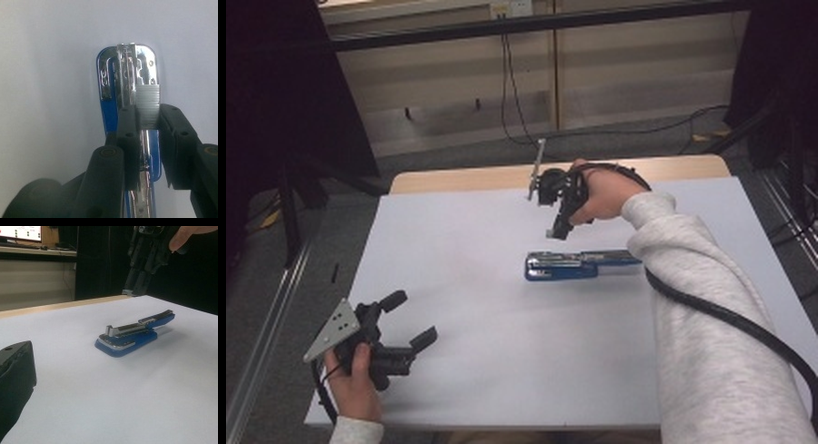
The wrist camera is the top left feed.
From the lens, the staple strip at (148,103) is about 0.10 meters away.
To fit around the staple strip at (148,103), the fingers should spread 0.01 meters.
